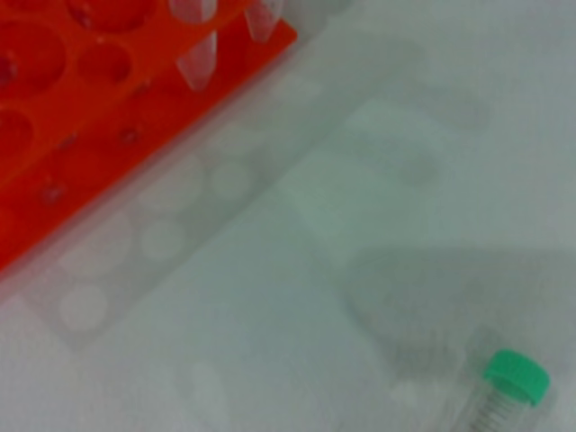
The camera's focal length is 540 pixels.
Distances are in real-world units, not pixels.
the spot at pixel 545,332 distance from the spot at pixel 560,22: 0.170 meters.
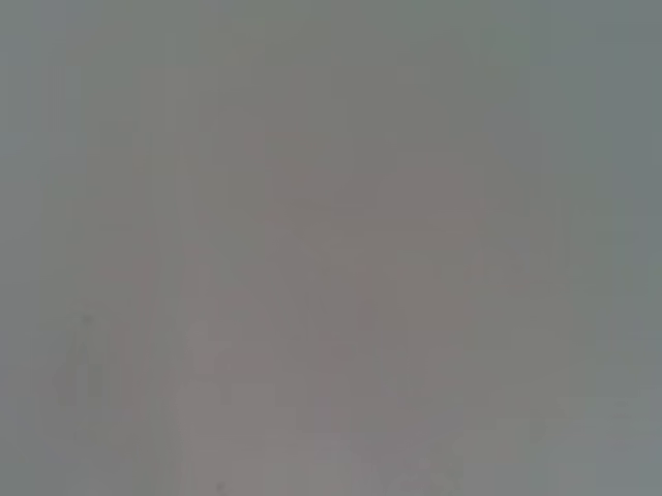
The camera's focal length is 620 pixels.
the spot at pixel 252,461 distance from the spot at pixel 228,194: 0.204 meters.
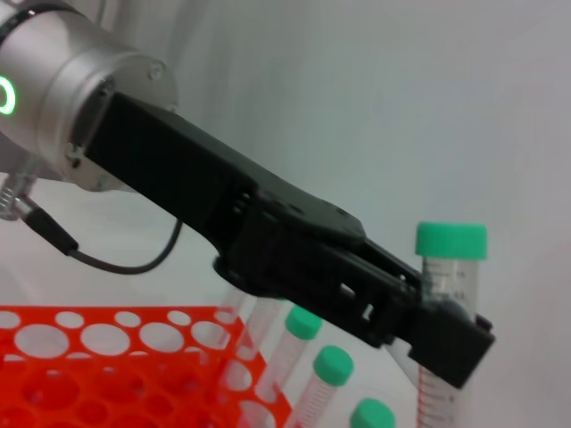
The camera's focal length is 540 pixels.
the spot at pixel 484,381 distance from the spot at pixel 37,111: 0.428 meters.
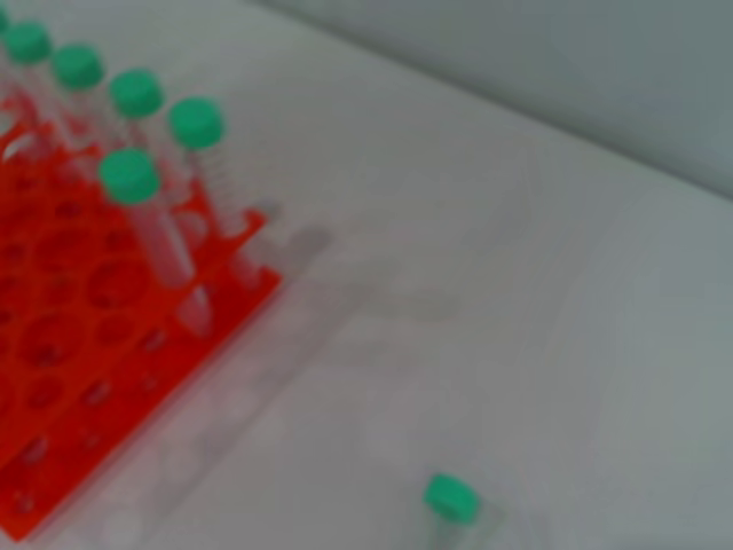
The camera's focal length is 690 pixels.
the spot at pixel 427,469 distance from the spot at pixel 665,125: 0.253 meters.
